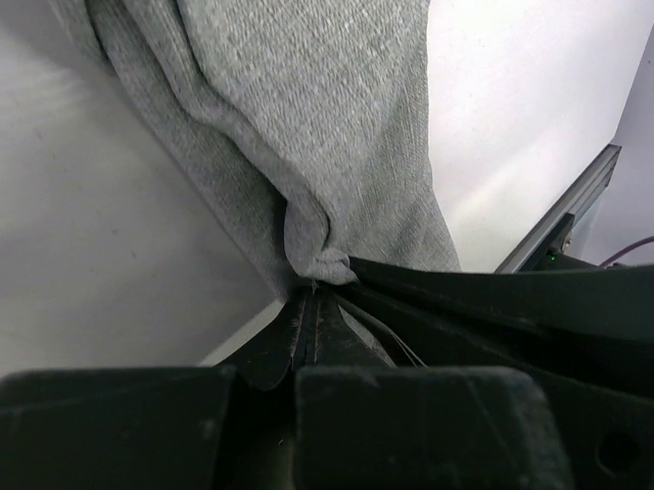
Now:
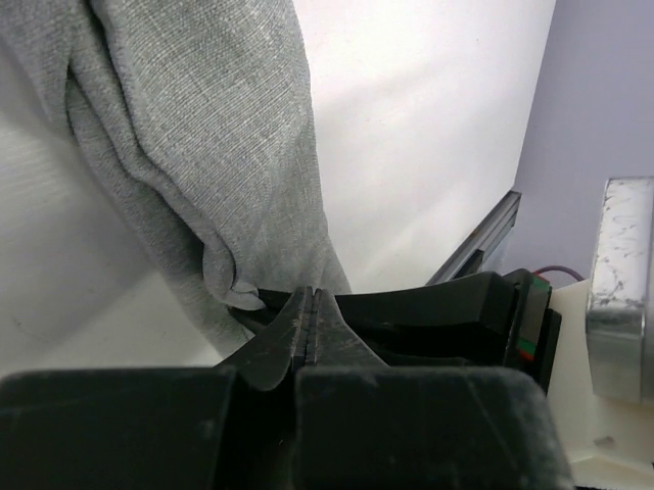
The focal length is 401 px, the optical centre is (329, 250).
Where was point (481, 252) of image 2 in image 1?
[572, 216]
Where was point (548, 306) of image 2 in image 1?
out of view
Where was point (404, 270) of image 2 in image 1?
[488, 232]
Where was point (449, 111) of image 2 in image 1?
[559, 34]
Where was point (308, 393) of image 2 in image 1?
on the gripper
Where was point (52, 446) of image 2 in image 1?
on the gripper
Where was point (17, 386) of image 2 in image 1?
on the gripper
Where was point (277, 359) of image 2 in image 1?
on the gripper
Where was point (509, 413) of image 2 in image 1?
on the gripper
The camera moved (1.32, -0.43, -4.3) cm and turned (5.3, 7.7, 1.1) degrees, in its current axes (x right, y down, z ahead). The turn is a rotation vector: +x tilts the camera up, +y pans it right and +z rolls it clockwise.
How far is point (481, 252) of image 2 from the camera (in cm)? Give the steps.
Same point in image 1: (572, 216)
Lens distortion: small
With the camera's turn undone = (572, 216) rotated by (-5.3, -7.7, -1.1) degrees = (502, 250)
Disparity in x = 502 - 481 = 21 px
Pixels from centre = 502 - 329 = 173 px
Depth = (focal length × move right - pixels from centre × move ahead) / disparity = (401 × 1.32 - 173 × (-4.3)) / 21 = (529.32 - (-743.9)) / 21 = 1273.22 / 21 = 60.6 cm
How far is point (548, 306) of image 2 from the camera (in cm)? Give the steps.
Same point in image 1: out of view, so can't triangulate
Estimated depth ≈ 13.5 cm
